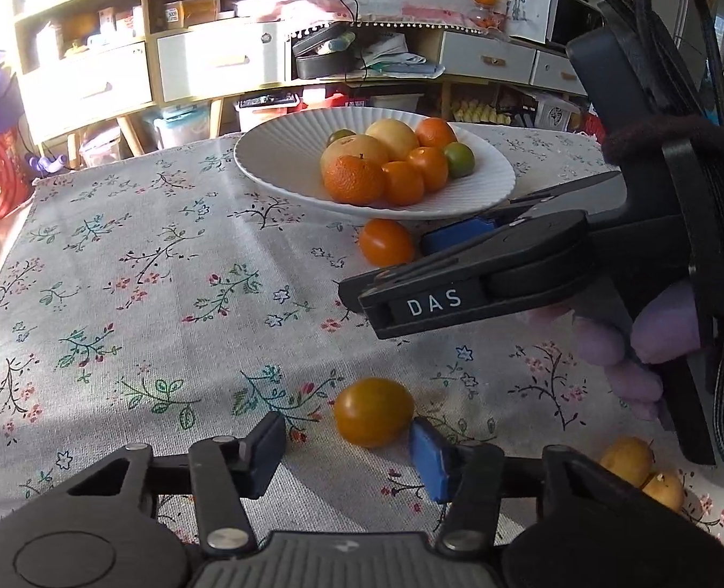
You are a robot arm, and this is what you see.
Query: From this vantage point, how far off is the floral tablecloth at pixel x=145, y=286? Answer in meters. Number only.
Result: 0.212
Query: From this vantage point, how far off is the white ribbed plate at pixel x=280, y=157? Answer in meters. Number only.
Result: 0.298
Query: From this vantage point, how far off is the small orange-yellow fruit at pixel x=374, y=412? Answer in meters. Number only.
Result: 0.147
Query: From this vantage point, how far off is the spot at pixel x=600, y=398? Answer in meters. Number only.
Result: 0.183
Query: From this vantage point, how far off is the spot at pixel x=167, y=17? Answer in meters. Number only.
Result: 0.805
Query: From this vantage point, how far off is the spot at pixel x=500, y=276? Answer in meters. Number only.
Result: 0.118
